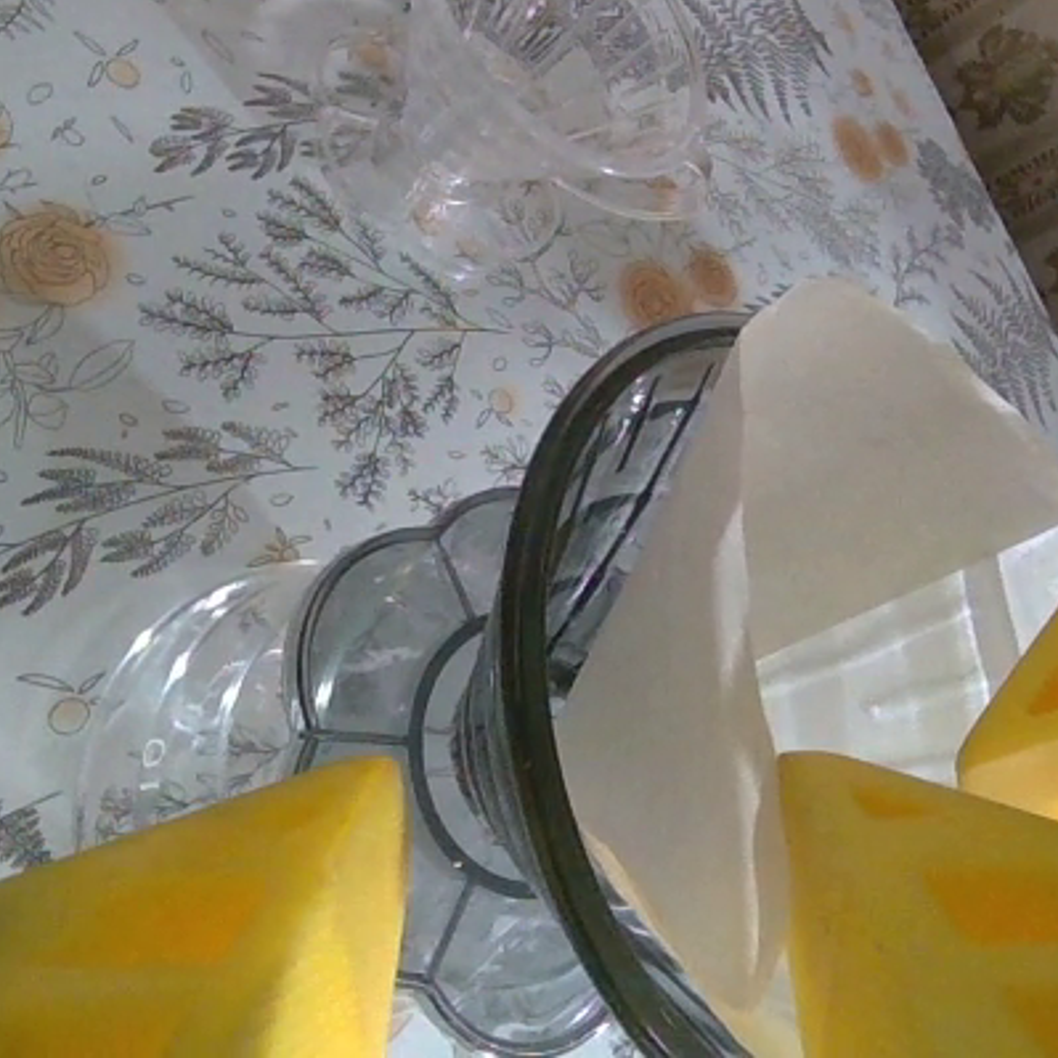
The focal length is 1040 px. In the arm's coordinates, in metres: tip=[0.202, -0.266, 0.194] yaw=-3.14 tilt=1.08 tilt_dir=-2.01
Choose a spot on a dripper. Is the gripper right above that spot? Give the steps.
Dripper: pixel (536, 690)
Spot straight below the gripper: (526, 812)
Error right in the image: about 0.001 m
Error up in the image: about 0.011 m
Image right, in the arm's axes = (cos(yaw), sin(yaw)) = (cos(-3.14), sin(-3.14)) = (-1.000, -0.002)
Image up, in the arm's axes = (-sin(yaw), cos(yaw)) = (0.002, -1.000)
Move = error right * image right + error up * image up = 0.001 * (-1.000, -0.002) + 0.011 * (0.002, -1.000) = (-0.001, -0.011) m
New position = tip + move = (0.202, -0.266) + (-0.001, -0.011) = (0.201, -0.277) m
Distance to move = sqrt((-0.001)^2 + (-0.011)^2) = 0.011 m
Lined up (within 0.02 m)? 0.011 < 0.02, so yes
